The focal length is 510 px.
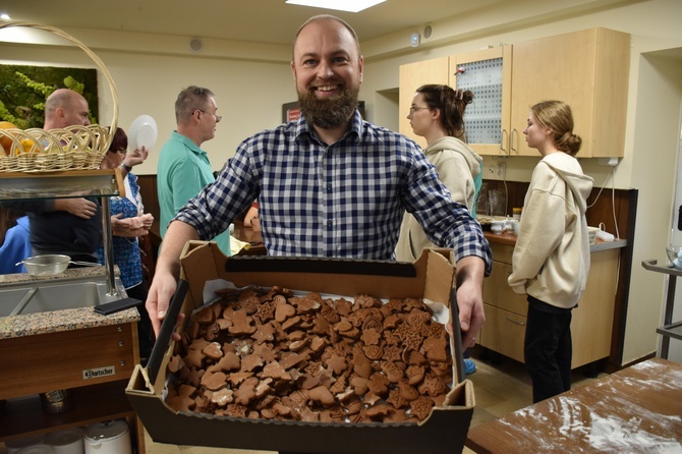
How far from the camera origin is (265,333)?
0.93 metres

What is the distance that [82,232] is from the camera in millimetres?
2496

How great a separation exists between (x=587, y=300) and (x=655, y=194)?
85 centimetres

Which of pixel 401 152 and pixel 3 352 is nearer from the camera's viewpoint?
pixel 401 152

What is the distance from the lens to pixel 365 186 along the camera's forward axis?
4.22 feet

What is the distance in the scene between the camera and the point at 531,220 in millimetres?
2500

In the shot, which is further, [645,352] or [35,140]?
[645,352]

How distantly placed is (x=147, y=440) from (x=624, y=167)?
3.23 meters

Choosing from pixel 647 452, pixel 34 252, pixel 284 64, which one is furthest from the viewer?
pixel 284 64

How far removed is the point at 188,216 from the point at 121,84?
4481 mm

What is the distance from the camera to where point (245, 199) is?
4.36 ft

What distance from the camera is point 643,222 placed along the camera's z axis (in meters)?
3.29

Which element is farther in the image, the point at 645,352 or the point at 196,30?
the point at 196,30

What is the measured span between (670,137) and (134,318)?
3399 millimetres

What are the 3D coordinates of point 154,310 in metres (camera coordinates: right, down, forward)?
(-0.35, 0.16, 0.95)

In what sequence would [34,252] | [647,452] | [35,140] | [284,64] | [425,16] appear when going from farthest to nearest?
1. [284,64]
2. [425,16]
3. [34,252]
4. [35,140]
5. [647,452]

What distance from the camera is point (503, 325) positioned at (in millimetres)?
3344

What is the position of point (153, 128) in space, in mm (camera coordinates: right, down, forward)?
(-1263, -661, 3418)

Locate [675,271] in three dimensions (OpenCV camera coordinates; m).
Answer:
(1.63, 0.22, 2.48)

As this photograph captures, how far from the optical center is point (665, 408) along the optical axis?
1389mm

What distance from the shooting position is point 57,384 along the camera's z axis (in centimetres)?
176

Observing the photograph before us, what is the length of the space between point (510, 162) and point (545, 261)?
5.33 ft

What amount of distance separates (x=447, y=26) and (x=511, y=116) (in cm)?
128
